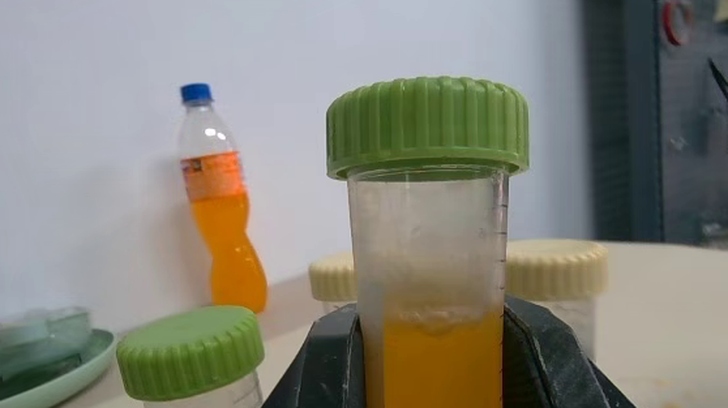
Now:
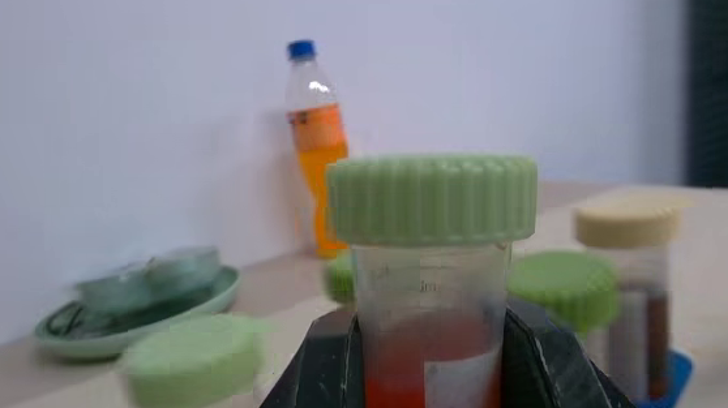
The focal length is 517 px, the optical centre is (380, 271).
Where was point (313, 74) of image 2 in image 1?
[209, 121]
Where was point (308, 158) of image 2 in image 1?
[201, 209]
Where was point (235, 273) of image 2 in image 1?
[110, 336]
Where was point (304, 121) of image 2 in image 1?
[199, 169]
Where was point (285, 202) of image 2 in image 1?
[179, 257]
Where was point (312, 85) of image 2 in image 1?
[208, 132]
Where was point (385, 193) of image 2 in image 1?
moved
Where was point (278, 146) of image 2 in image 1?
[171, 196]
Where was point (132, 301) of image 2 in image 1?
out of view
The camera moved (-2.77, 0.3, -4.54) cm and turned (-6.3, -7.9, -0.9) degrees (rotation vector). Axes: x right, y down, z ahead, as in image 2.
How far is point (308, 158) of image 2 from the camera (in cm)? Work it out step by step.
Match in image 1: (201, 209)
Lens distortion: small
Without the rotation = (201, 209) rotated by (6.3, 7.9, 0.9) degrees = (276, 151)
Parallax in x = 276 - 308 = -32 px
Pixels from centre = 276 - 380 = -104 px
Depth = (focal length * move right - pixels from centre * move ahead) / parallax = (517 * (-2.77) - (-104) * (-4.54)) / (-32) = (-1432.09 - 472.16) / (-32) = -1904.25 / (-32) = 59.5 cm
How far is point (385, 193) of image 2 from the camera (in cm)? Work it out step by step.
Match in image 1: it moved, so can't triangulate
Depth by eye ≈ 7.3 cm
